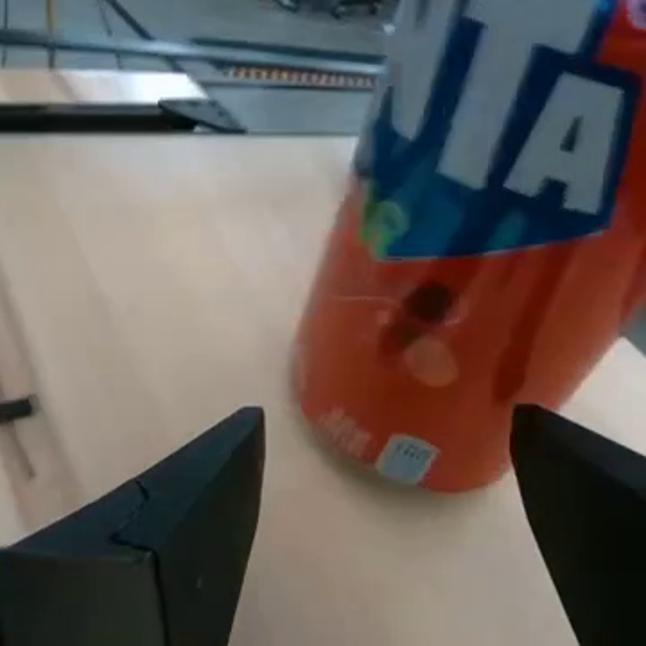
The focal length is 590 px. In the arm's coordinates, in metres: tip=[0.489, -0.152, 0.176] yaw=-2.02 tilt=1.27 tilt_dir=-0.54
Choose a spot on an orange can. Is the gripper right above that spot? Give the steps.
Orange can: pixel (524, 234)
Spot straight below the gripper: (346, 531)
Offset right in the image ≈ 0.009 m
Offset up in the image ≈ 0.009 m
Image right, in the arm's axes = (cos(yaw), sin(yaw)) = (cos(-2.02), sin(-2.02)) = (-0.434, -0.901)
Image up, in the arm's axes = (-sin(yaw), cos(yaw)) = (0.901, -0.434)
Move = offset right · image right + offset up · image up = 0.009 · (-0.434, -0.901) + 0.009 · (0.901, -0.434) = (0.004, -0.012) m
Target = tip + move = (0.489, -0.152) + (0.004, -0.012) = (0.493, -0.164) m
Distance to move = √(0.004² + (-0.012)²) = 0.013 m
Lined up (within 0.02 m)? 0.013 < 0.02, so yes
